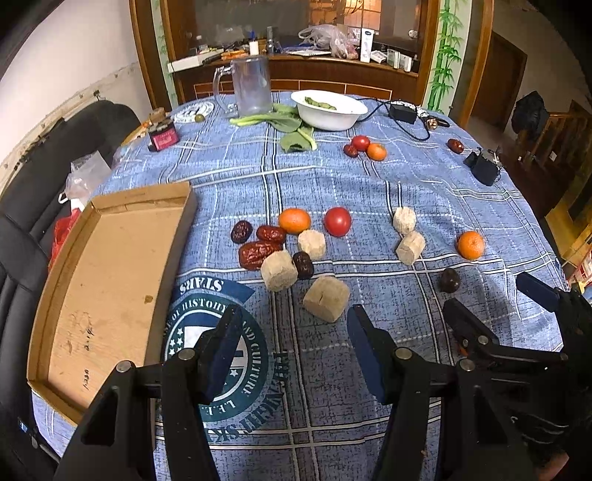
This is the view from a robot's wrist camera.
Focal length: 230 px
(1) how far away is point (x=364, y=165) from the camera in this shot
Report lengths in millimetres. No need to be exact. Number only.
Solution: 325
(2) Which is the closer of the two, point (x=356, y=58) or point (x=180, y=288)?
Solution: point (x=180, y=288)
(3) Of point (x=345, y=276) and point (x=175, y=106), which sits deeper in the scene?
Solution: point (x=175, y=106)
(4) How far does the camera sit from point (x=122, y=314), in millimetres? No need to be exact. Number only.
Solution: 184
